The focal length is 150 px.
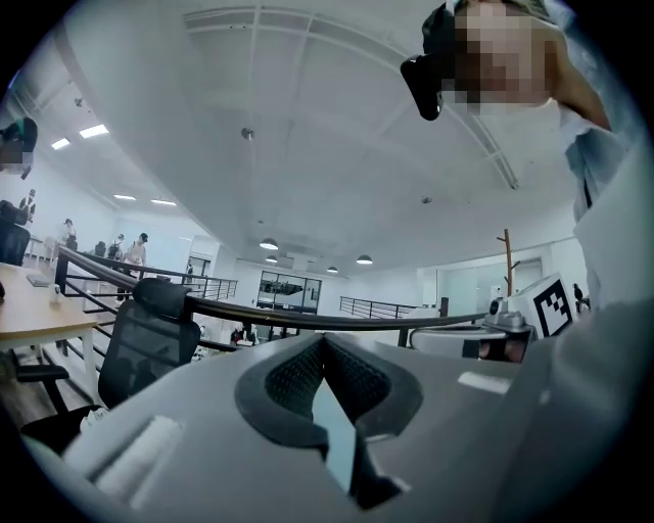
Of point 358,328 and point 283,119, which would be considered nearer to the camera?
point 358,328

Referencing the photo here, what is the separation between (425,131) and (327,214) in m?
3.360

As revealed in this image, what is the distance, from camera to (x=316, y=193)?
3.846 m

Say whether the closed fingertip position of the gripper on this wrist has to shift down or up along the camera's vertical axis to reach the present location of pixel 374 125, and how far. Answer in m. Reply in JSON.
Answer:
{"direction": "up", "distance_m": 2.166}

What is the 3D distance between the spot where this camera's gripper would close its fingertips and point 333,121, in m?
2.892

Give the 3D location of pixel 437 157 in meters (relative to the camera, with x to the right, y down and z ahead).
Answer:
(2.150, -1.862, 2.127)

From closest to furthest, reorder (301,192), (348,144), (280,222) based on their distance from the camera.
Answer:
1. (348,144)
2. (301,192)
3. (280,222)

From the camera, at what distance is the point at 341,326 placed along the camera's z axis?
869mm

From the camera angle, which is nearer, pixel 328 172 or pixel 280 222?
pixel 328 172

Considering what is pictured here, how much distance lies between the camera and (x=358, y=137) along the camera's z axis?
7.156 ft

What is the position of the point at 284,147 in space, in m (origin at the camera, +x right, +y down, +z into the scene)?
(-0.712, -2.134, 2.534)

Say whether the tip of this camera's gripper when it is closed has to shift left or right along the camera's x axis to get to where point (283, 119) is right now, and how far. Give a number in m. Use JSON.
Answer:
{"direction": "left", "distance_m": 0.627}

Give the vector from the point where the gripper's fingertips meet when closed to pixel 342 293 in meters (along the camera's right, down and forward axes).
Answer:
(1.109, 1.832, 7.817)

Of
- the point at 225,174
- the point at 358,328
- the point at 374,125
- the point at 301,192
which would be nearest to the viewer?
the point at 358,328

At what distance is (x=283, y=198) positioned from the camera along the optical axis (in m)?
4.125

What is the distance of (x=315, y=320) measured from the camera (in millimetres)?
829

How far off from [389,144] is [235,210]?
4398 mm

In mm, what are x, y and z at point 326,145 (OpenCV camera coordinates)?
(89, -2067, 2436)

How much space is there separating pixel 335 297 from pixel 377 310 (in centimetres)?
248.9

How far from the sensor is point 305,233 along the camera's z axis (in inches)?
238.98

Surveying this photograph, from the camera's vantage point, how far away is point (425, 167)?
7.941ft

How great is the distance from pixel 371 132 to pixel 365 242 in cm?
452.7

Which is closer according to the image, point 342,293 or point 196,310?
point 196,310

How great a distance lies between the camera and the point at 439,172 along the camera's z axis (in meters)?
2.411

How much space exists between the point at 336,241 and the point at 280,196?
319.2 cm

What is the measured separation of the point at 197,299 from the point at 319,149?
3024mm

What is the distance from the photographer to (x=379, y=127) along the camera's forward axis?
6.272 ft
